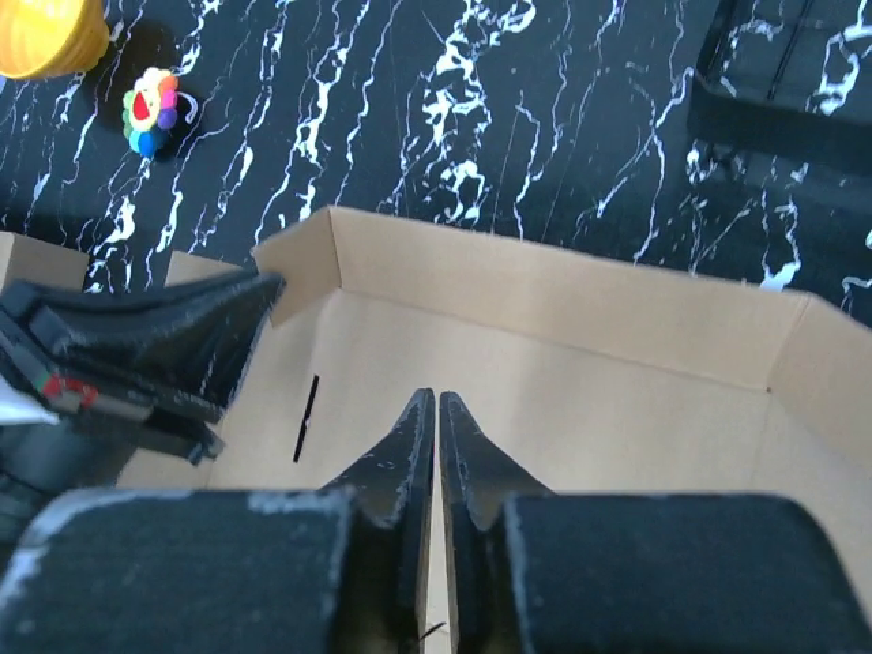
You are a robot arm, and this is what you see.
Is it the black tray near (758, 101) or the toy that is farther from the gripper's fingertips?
The toy.

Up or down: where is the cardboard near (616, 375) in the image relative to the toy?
Down.

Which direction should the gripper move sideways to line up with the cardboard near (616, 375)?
Right.

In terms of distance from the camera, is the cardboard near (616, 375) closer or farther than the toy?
Closer.

